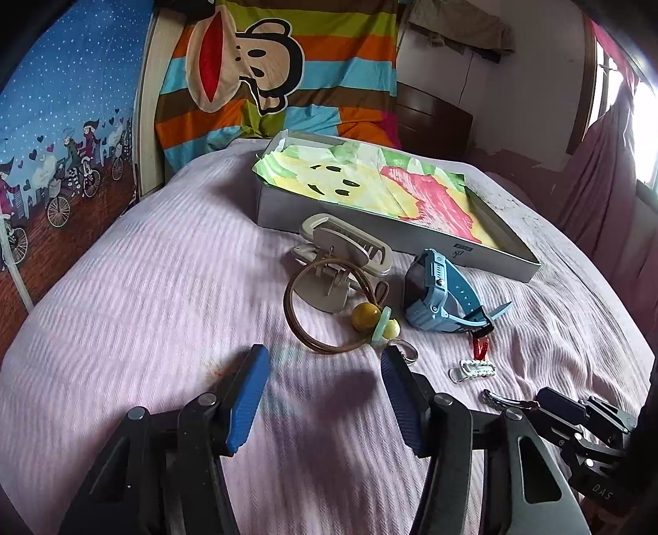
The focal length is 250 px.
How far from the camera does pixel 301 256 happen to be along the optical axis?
0.160 meters

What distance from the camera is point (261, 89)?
0.975 meters

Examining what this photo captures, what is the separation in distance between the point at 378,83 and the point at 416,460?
5.288 ft

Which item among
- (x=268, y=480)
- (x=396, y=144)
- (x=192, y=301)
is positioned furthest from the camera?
(x=396, y=144)

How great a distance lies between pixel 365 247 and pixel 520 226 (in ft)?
1.336

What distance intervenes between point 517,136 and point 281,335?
1722 millimetres

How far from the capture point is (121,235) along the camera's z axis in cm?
11.6

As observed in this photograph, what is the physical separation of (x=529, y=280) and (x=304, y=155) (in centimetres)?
35.8

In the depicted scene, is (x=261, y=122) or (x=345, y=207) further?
(x=261, y=122)

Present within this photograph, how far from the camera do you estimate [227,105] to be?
0.877 meters

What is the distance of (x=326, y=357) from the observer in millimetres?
117

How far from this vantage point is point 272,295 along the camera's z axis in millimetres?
133

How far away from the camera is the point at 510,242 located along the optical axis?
302 mm

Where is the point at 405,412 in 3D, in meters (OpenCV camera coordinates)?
(0.029, 0.044, 0.079)

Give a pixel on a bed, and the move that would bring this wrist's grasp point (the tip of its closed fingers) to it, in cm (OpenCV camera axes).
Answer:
(123, 288), offset (-9.6, -3.4, -3.7)

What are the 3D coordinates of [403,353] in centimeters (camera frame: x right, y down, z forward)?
(4.6, 3.9, 14.0)

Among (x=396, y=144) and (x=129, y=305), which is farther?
(x=396, y=144)

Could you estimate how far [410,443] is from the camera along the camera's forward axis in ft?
0.226

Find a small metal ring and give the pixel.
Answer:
(407, 352)
